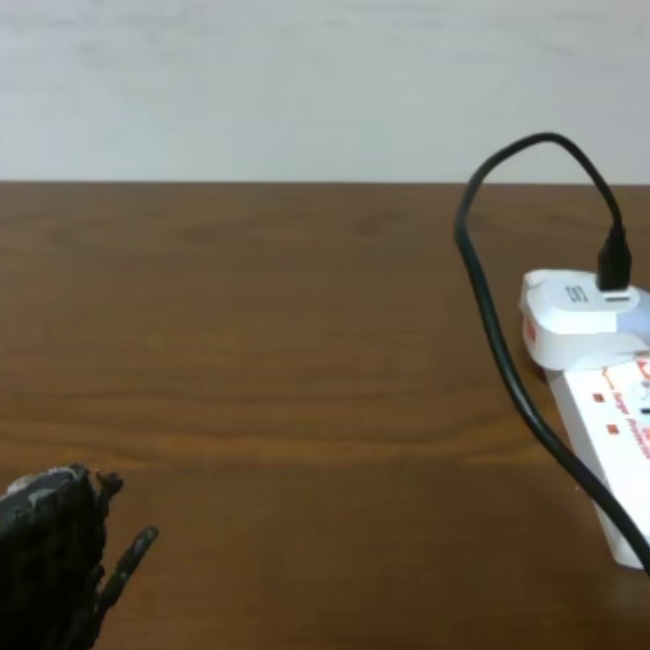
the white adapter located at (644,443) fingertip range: 0.232 metres
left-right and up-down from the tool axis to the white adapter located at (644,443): 0.104 metres right, then 0.118 metres down
